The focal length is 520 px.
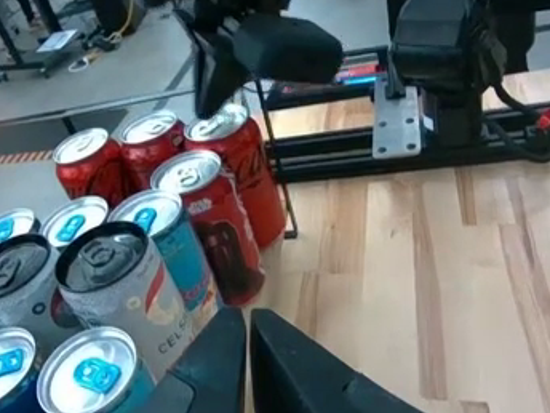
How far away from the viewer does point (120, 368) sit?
23.0cm

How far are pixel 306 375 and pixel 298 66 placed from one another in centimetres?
26.0

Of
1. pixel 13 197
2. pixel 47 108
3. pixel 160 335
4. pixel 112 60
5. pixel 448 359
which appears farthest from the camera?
pixel 112 60

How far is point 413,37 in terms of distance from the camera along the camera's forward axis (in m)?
0.514

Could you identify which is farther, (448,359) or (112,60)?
(112,60)

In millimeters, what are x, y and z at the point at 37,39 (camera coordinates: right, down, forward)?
(-2024, -1433, 4254)

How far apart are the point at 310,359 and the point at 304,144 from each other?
0.585 meters

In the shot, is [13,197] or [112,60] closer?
[13,197]

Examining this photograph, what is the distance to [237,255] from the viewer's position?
0.388 meters

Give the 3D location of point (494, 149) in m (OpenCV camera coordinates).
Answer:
(0.221, -0.057, 0.569)

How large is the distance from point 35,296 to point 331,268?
302mm

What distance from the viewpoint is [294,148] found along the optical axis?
65.5 cm

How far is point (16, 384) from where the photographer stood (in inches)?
9.18

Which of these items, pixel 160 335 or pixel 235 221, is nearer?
pixel 160 335

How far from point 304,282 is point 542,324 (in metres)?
0.191

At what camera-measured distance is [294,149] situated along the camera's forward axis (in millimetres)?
653

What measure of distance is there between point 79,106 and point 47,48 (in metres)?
1.109

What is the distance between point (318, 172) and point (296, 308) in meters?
0.197

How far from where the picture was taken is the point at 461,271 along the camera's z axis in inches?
18.47

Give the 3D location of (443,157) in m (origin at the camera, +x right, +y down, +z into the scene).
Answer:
(0.175, -0.051, 0.583)

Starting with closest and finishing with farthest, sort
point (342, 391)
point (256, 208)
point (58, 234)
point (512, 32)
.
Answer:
point (342, 391) < point (58, 234) < point (256, 208) < point (512, 32)

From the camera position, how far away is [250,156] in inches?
16.65

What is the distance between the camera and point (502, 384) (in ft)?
1.245
